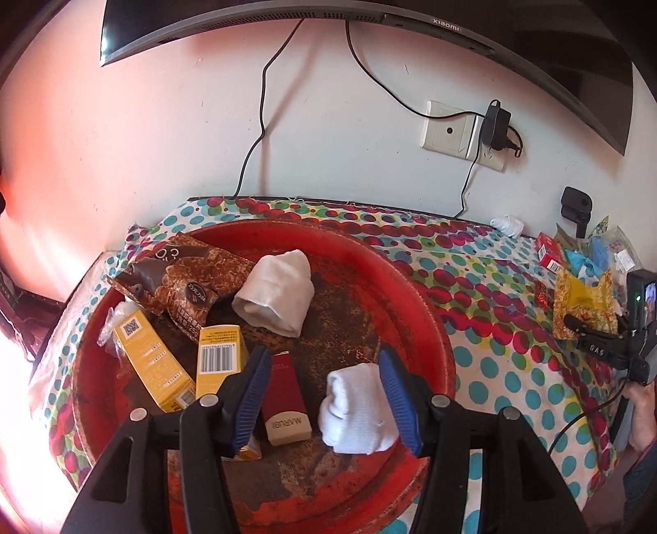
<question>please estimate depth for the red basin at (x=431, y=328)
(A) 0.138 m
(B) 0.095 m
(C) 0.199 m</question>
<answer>C</answer>
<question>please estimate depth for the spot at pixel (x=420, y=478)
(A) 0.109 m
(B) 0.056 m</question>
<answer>A</answer>
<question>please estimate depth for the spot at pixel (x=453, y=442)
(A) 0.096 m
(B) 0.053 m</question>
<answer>B</answer>
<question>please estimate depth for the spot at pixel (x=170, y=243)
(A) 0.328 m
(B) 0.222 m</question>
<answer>B</answer>
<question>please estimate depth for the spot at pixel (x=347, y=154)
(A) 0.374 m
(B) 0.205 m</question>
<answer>A</answer>
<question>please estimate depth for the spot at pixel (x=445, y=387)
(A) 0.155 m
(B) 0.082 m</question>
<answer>A</answer>
